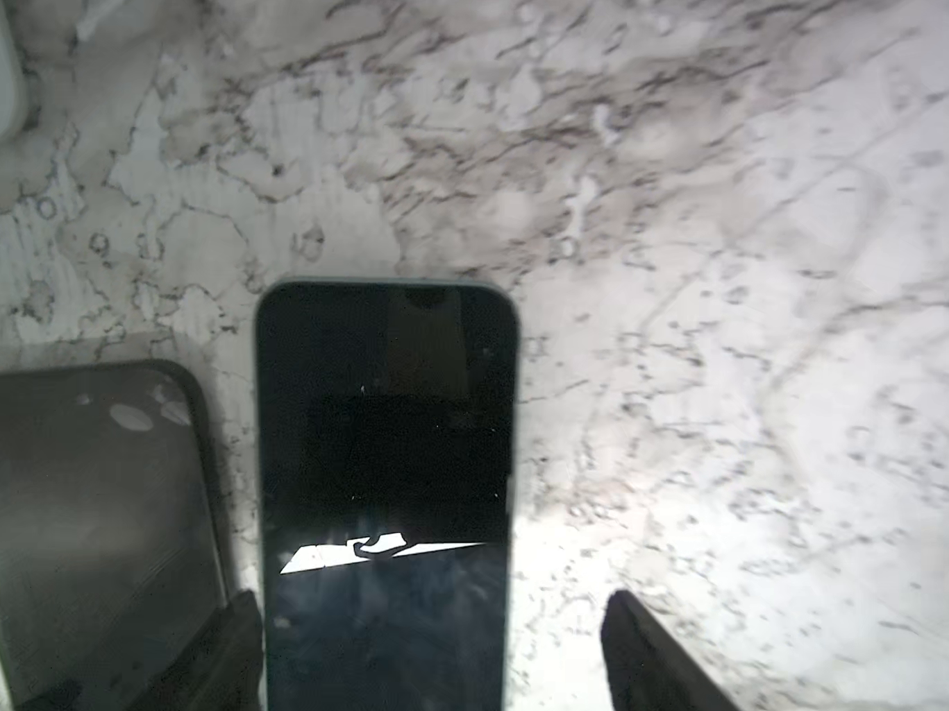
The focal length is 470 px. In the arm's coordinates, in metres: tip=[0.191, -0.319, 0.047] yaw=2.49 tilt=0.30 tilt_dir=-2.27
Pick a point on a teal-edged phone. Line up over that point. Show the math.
Teal-edged phone: pixel (387, 432)
Going straight down, the gripper lands at: (424, 527)
Gap right in the picture ≈ -0.009 m
Gap up in the picture ≈ 0.026 m
Picture right, in the arm's axes = (cos(yaw), sin(yaw)) = (cos(2.49), sin(2.49)) = (-0.795, 0.606)
Picture up, in the arm's axes = (-sin(yaw), cos(yaw)) = (-0.606, -0.795)
Move = gap right × picture right + gap up × picture up = -0.009 × (-0.795, 0.606) + 0.026 × (-0.606, -0.795) = (-0.009, -0.026) m
Goal = tip + move = (0.191, -0.319) + (-0.009, -0.026) = (0.182, -0.345) m
Length of the move = √((-0.009)² + (-0.026)²) = 0.028 m
Lined up before the move (within 0.02 m)? 0.028 ≥ 0.02, so no
